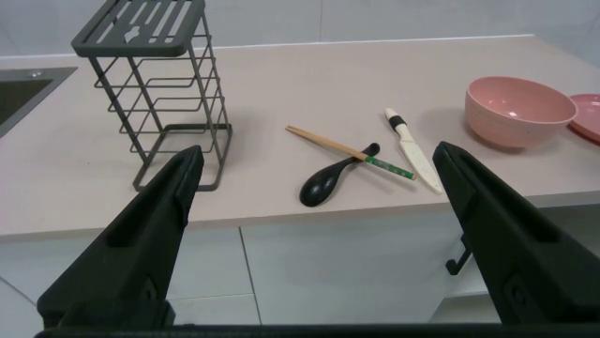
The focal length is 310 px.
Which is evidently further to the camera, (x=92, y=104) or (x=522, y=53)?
(x=522, y=53)

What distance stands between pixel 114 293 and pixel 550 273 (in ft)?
0.324

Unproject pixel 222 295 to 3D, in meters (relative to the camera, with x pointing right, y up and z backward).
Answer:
(-0.135, -0.217, -0.548)

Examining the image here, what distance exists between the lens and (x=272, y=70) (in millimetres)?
719

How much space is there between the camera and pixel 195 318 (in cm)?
61.3

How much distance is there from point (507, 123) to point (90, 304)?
510mm

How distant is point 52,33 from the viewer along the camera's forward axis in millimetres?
775

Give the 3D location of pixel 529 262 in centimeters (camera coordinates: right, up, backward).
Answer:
(5.8, -2.2, -7.7)

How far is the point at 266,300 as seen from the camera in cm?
57.2

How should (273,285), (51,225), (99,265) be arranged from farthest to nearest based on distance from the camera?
(273,285), (51,225), (99,265)

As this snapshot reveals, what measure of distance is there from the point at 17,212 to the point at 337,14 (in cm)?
77.6

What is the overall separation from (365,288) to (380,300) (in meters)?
0.072

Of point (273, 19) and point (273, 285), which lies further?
point (273, 19)

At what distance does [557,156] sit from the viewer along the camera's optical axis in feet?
1.554

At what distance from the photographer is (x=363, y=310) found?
2.079 feet

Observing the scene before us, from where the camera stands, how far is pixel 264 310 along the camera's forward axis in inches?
23.63

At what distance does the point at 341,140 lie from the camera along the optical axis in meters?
0.508

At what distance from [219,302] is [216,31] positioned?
657mm

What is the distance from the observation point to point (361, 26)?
828mm

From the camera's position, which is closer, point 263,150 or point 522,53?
point 263,150

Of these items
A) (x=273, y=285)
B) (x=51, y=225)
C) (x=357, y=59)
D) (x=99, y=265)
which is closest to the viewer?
(x=99, y=265)

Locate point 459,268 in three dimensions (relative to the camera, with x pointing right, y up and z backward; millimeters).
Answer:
(275, -162, -521)

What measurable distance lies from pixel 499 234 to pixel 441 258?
483 millimetres
